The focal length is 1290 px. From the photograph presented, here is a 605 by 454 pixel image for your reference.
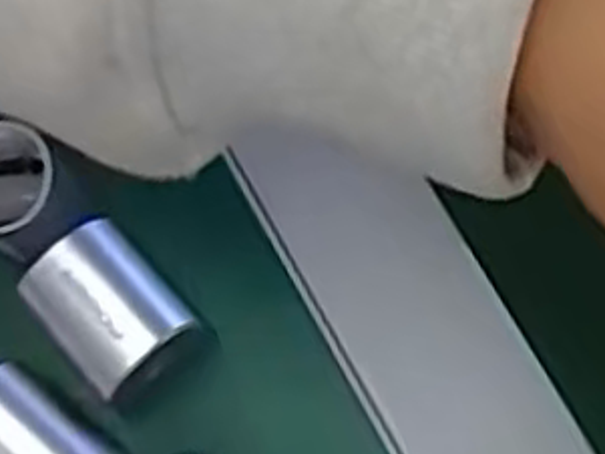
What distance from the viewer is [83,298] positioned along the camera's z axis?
0.308 m

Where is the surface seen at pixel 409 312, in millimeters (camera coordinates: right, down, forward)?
(28, 22, 336)

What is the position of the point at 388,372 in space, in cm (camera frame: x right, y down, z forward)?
(2.2, 3.7, 32.9)

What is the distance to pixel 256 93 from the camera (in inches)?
8.64

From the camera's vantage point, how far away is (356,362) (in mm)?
326

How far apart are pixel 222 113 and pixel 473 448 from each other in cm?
13.9

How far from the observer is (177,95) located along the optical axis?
220 millimetres

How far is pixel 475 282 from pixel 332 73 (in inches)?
5.87

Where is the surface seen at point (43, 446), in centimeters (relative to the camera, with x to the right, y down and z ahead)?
(-5.9, 5.0, 30.2)

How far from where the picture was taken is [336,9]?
0.624ft

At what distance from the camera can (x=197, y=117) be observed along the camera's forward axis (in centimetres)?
22.9

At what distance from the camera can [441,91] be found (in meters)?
0.190

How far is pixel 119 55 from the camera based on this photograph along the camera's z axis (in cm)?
20.5

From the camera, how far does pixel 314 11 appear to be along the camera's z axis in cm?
19.2
